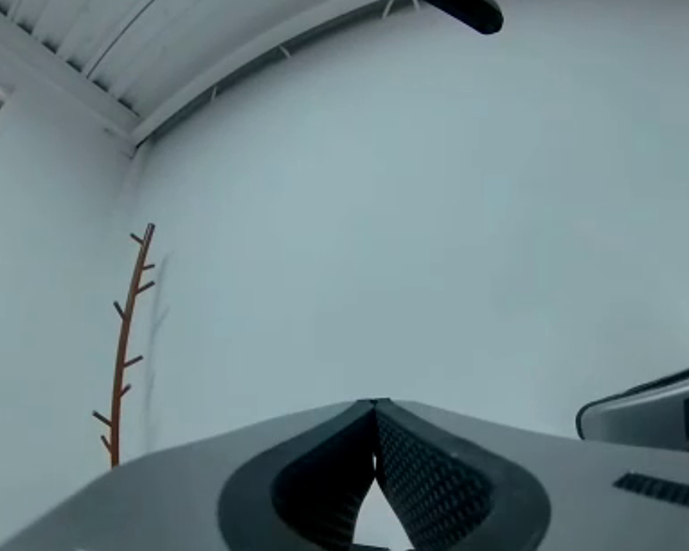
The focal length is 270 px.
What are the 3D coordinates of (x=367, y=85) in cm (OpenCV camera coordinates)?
(8.6, -82.2, 102.2)

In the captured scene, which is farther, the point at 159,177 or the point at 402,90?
the point at 159,177

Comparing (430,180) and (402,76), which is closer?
(430,180)

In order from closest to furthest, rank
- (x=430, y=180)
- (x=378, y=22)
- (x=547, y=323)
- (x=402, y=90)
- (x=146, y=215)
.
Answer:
(x=547, y=323) → (x=430, y=180) → (x=402, y=90) → (x=378, y=22) → (x=146, y=215)

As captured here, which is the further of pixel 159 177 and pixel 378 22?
pixel 159 177

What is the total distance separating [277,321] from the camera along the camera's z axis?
84.7 centimetres

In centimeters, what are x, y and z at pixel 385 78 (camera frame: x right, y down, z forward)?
(16.1, -84.7, 99.5)

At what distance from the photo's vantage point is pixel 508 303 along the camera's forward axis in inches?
22.70

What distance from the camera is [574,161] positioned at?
1.907 ft

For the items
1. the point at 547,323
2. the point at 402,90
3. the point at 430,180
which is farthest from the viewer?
the point at 402,90

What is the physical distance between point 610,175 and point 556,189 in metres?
0.184

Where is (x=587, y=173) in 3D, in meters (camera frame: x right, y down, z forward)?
(0.673, -0.283, 0.557)

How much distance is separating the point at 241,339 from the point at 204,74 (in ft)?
5.568

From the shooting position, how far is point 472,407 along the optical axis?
21.61 inches

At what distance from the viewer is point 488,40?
84.6 centimetres

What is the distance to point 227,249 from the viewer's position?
104.6 centimetres

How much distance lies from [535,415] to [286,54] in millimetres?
2118

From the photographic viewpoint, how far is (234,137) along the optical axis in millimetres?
1308

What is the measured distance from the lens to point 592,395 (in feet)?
1.421

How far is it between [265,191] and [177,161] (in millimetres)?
962

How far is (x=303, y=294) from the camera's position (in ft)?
2.747

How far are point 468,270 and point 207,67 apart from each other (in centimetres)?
200.8

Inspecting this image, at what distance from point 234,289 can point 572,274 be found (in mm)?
1044
